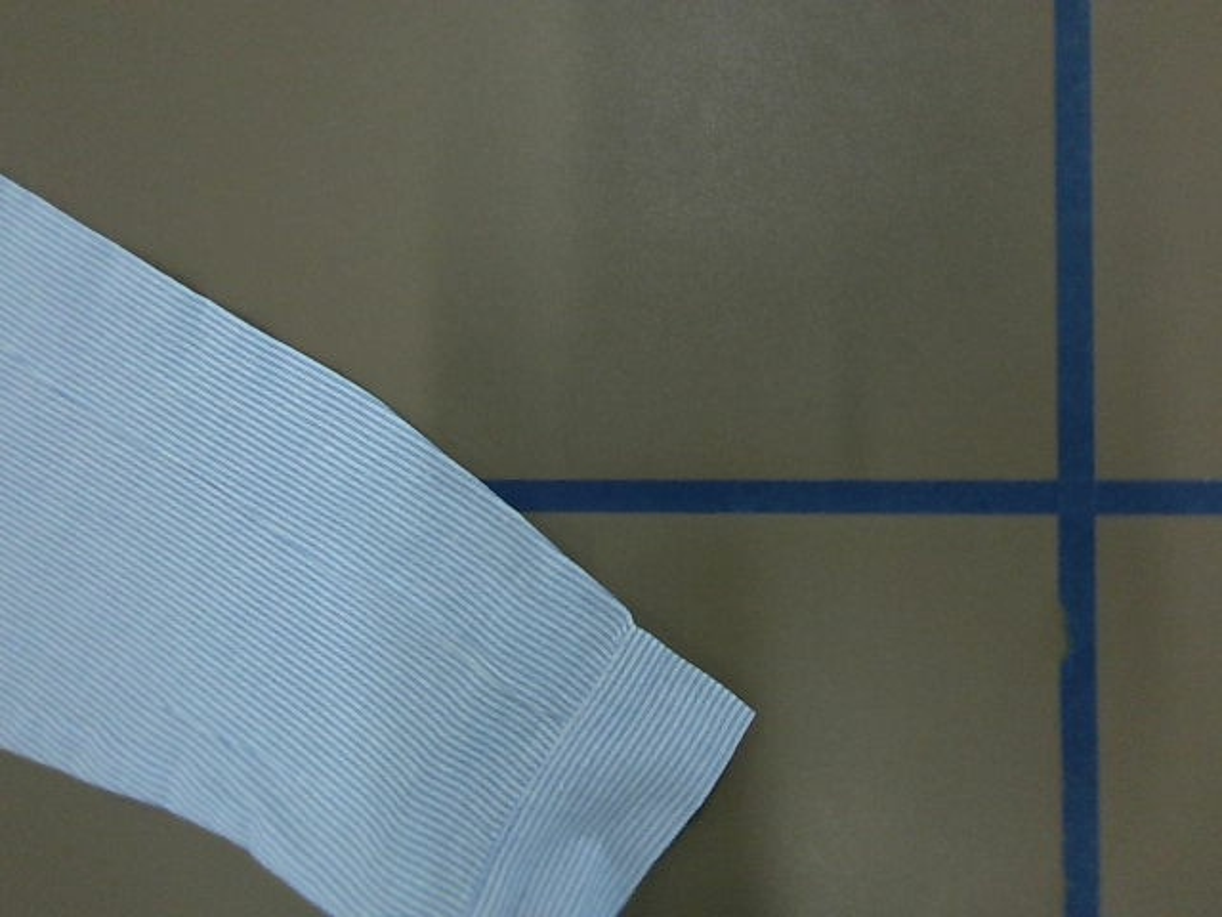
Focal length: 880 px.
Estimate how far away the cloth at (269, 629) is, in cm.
28.4
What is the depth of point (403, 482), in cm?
27.3
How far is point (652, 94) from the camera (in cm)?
26.9
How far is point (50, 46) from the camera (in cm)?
29.7
